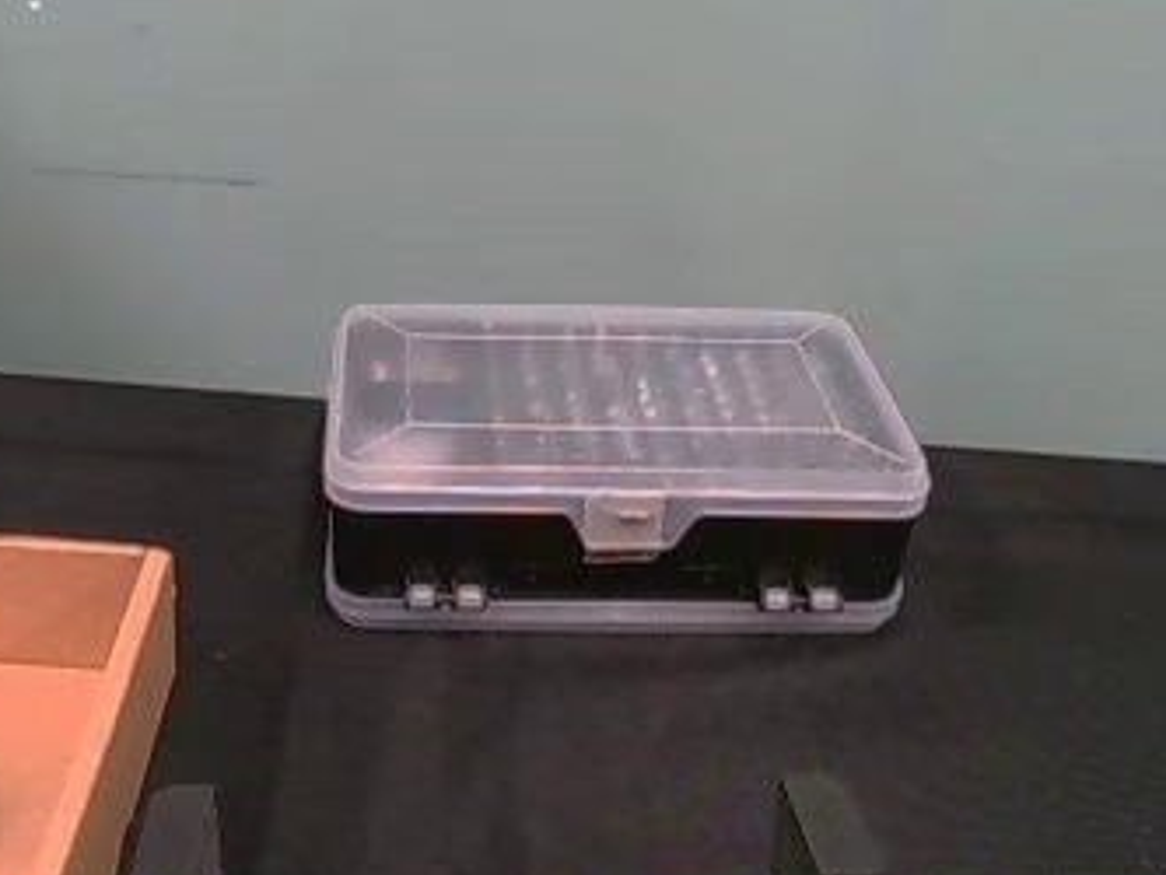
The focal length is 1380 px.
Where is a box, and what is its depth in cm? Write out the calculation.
Position in the image: (540, 467)
Edge pixels: (323, 467), (926, 467)
Apparent size = 926 − 323 = 603 px
True size ≈ 15.5 cm
Distance from the camera = focal length × true size ÷ apparent size = 1380 × 15.5 ÷ 603 = 35.5 cm
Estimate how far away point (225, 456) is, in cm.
43.7
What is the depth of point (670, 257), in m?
0.717
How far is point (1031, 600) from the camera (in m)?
0.387
